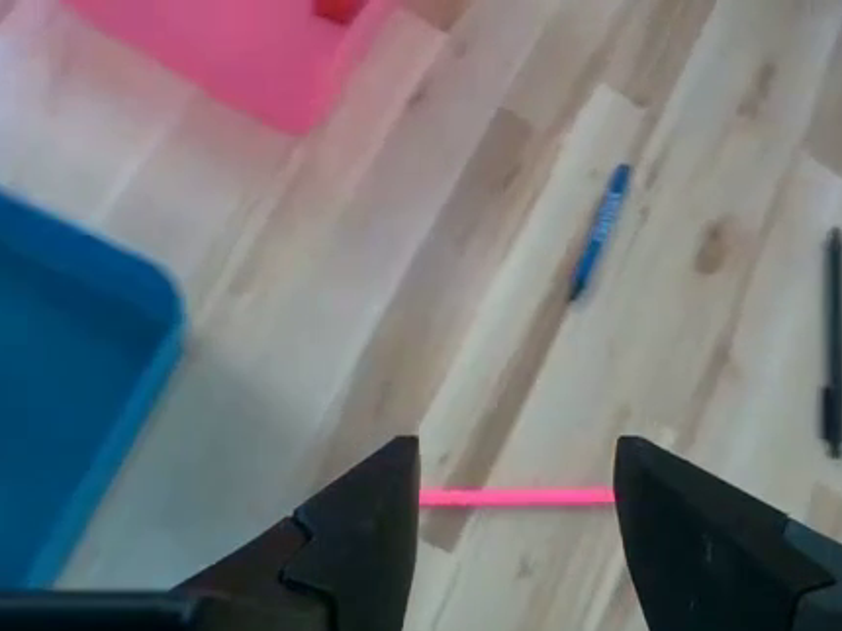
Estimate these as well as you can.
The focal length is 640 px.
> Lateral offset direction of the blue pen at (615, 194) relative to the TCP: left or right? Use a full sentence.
In this image, the blue pen at (615, 194) sits on the gripper's right.
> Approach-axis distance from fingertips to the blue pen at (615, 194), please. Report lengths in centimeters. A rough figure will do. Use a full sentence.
Looking down the gripper's axis, the fingertips are behind the blue pen at (615, 194) by 28 centimeters.
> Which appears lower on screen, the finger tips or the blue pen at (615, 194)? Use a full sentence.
The finger tips are lower in the shot.
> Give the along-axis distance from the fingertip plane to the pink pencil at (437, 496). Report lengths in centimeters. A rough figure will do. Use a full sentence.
Looking down the gripper's axis, the fingertips are behind the pink pencil at (437, 496) by 18 centimeters.
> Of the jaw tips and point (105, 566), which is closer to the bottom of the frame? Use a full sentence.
Point (105, 566) is closer to the bottom edge than the jaw tips.
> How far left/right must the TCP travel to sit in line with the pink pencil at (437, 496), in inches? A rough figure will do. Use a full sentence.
Taken left-right from the claw, the pink pencil at (437, 496) is located 1 inch left.
